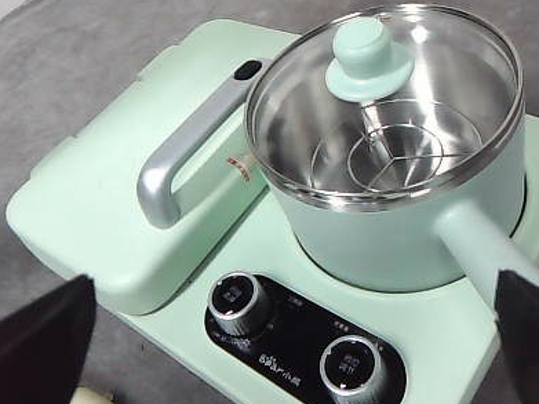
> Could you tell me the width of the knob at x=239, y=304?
3.1 centimeters.
